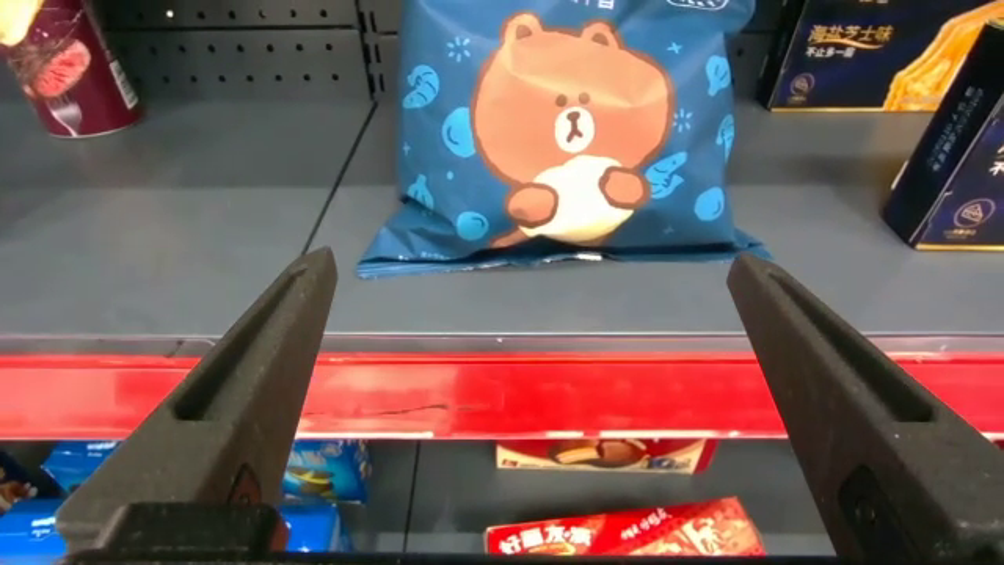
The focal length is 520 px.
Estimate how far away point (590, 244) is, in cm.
25.1
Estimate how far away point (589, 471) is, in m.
0.616
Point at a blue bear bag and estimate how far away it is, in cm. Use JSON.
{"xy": [567, 99], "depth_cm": 21.8}
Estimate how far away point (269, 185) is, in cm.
32.8
